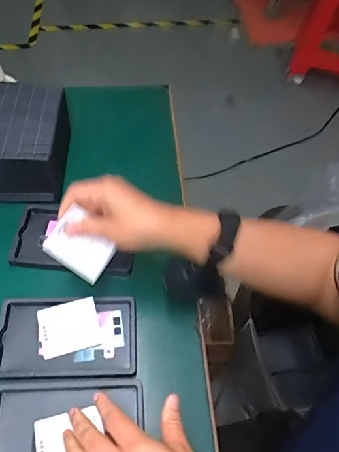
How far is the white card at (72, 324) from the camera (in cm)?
47.0
